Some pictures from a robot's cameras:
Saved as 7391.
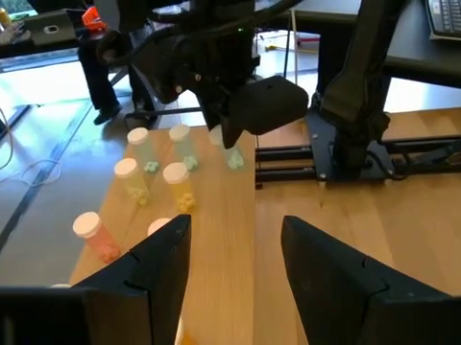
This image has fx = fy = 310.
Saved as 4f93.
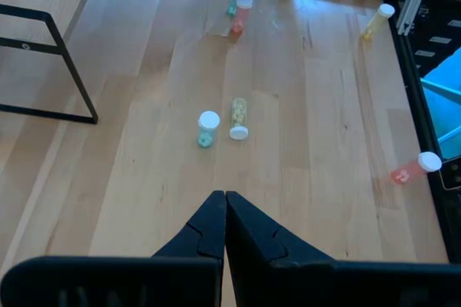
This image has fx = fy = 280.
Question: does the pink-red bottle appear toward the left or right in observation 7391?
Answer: left

